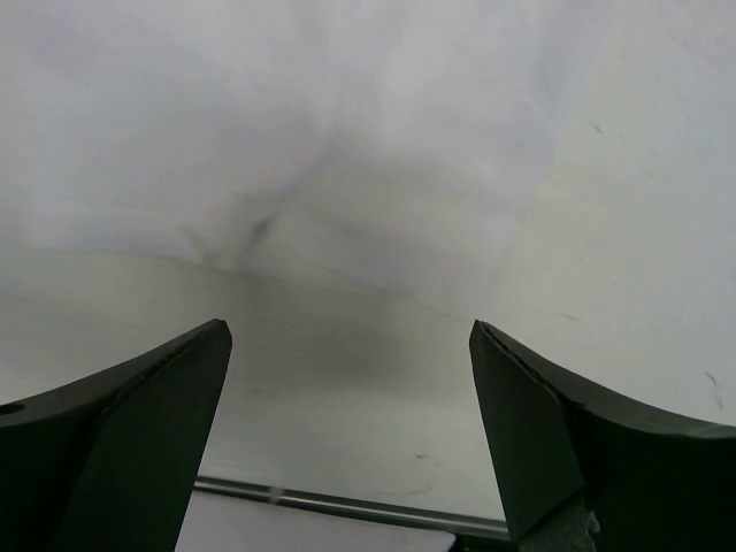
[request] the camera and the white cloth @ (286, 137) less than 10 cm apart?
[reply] No
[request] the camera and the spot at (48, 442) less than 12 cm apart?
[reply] Yes
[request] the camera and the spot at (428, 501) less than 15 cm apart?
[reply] No
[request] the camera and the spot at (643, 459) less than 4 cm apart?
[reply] No
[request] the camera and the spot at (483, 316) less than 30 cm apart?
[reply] Yes
